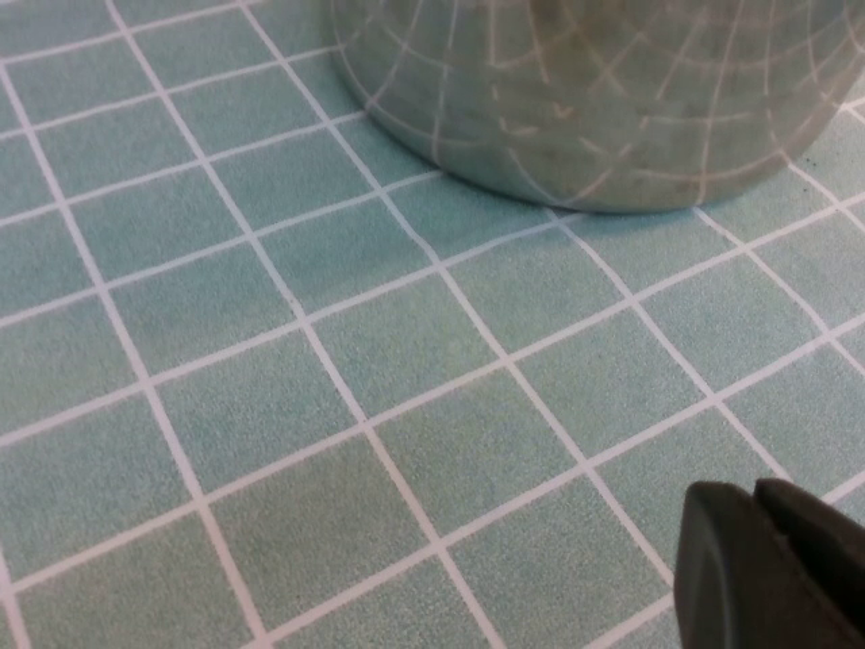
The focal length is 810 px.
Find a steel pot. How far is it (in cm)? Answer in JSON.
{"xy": [595, 95], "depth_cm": 25.9}
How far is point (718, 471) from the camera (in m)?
0.241
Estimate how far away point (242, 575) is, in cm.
21.0
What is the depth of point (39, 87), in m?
0.315
